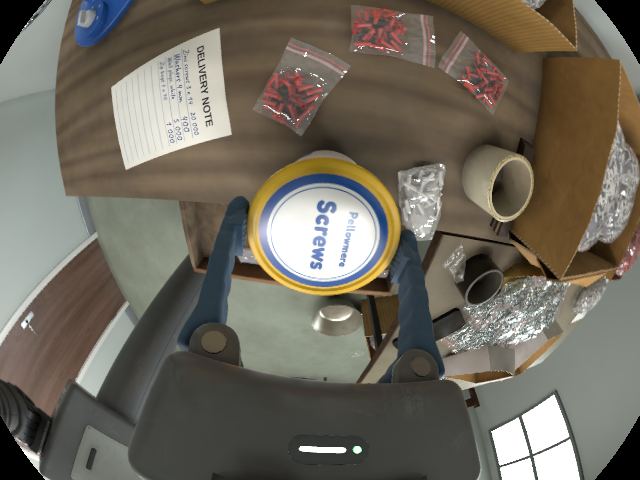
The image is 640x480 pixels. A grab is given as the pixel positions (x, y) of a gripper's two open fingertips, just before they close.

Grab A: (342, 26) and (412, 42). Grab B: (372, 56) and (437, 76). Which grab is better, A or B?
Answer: A

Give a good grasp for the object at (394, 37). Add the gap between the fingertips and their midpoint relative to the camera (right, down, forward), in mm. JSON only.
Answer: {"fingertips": [[343, 24], [412, 39]], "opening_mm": 80, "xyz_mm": [65, -230, 157]}

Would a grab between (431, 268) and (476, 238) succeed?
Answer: No

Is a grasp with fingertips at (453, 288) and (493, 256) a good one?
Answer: Yes

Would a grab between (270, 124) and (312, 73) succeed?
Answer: Yes

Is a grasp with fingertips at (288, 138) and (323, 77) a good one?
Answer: Yes

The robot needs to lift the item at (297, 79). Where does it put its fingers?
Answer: [[261, 79], [320, 119]]

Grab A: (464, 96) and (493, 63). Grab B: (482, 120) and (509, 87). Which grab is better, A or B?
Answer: A

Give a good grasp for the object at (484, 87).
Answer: [[461, 57], [500, 104]]

